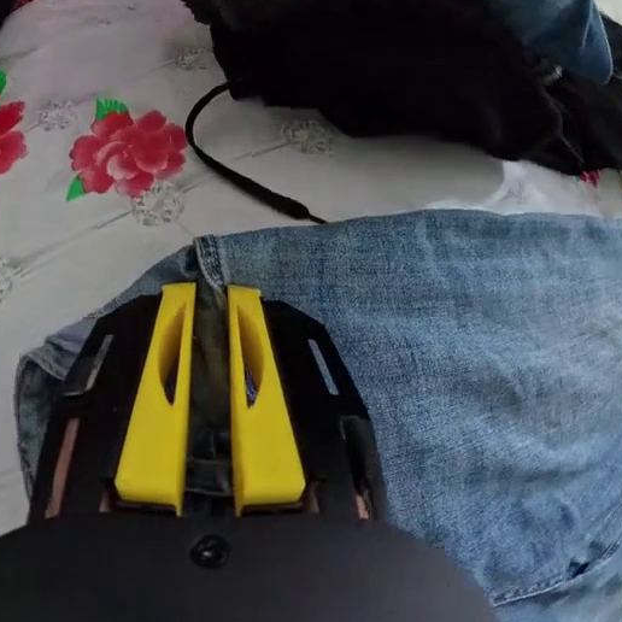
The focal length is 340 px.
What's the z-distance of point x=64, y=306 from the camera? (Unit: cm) Its depth is about 15.9 cm.
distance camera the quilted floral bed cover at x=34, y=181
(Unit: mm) Approximately 166 mm.
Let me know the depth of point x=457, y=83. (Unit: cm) Close to 18.9 cm.
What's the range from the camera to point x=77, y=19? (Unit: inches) Around 8.2 in.
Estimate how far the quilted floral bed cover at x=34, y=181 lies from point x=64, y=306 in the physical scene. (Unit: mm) I get 99 mm.
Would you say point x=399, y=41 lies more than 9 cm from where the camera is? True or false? True
